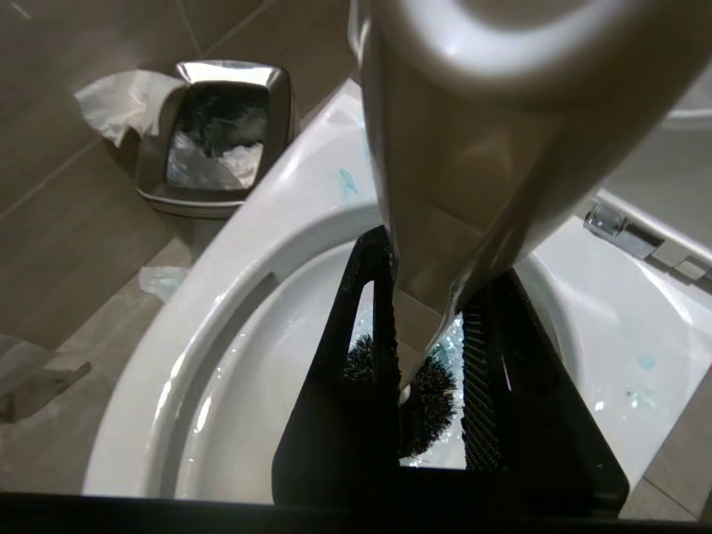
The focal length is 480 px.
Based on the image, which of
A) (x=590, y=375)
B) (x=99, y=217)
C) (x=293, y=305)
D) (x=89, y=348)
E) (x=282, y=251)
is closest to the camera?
(x=590, y=375)

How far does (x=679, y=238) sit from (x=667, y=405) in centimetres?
12.8

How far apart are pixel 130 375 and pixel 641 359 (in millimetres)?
396

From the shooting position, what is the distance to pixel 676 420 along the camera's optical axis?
13.54 inches

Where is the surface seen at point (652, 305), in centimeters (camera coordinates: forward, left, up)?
(37.4, -24.2, -3.1)

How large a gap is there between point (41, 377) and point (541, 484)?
914mm

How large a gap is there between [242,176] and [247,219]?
282 millimetres

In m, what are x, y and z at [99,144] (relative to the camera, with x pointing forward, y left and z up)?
(0.643, 0.339, 0.162)

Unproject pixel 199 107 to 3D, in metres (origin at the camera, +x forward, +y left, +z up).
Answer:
(0.678, 0.220, 0.226)

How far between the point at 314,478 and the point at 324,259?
1.314 feet

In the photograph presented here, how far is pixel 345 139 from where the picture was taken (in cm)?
44.2

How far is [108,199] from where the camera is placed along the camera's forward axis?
712 mm

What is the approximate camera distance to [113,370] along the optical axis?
0.799 meters

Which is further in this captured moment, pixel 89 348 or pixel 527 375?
pixel 89 348

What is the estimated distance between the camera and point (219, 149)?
693 mm

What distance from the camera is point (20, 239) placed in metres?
0.640

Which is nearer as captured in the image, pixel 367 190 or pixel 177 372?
pixel 177 372

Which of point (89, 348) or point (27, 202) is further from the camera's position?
point (89, 348)

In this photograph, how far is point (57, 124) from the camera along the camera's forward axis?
0.582 metres

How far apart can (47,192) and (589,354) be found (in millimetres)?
659

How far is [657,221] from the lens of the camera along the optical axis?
0.354 m

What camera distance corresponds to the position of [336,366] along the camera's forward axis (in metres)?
0.083

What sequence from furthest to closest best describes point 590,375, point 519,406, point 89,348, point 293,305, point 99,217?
point 89,348, point 99,217, point 293,305, point 590,375, point 519,406
